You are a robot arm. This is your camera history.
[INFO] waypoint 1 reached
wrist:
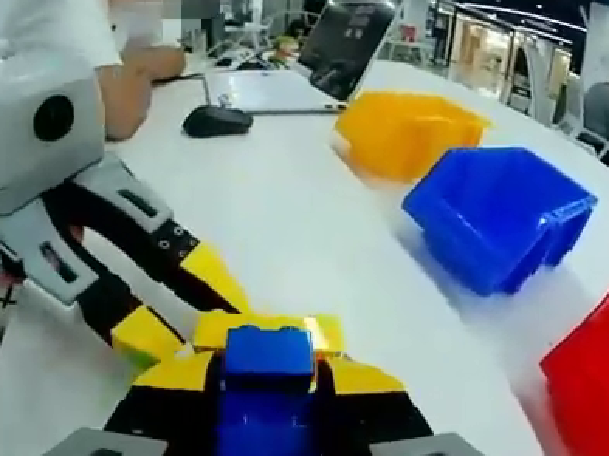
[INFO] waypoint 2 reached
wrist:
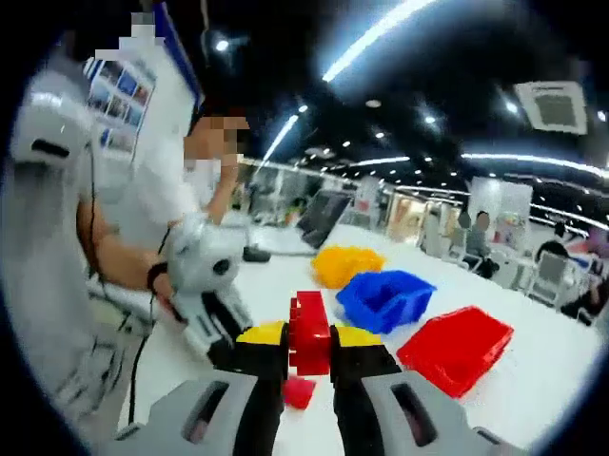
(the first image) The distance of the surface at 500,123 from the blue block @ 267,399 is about 848mm.
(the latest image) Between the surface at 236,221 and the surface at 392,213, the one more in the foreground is the surface at 236,221.
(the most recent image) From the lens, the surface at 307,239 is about 810mm away.
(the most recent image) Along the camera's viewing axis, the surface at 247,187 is 1323mm out.
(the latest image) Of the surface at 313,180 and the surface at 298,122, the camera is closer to the surface at 298,122.
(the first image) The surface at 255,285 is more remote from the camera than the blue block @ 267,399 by 117mm.
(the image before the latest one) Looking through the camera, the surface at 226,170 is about 348mm away.
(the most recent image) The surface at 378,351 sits 71mm from the camera.
